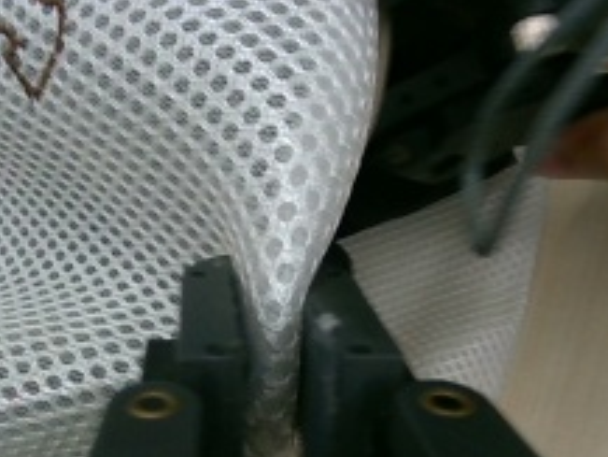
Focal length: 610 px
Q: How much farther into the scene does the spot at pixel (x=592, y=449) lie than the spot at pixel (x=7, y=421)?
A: 10.5 centimeters
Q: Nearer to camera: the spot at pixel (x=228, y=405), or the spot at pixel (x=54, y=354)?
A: the spot at pixel (x=228, y=405)
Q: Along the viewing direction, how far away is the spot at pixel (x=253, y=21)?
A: 10.9 centimeters
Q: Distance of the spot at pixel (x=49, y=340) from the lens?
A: 11.0 centimeters
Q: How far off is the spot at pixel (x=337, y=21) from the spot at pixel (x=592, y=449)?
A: 17.1 centimeters
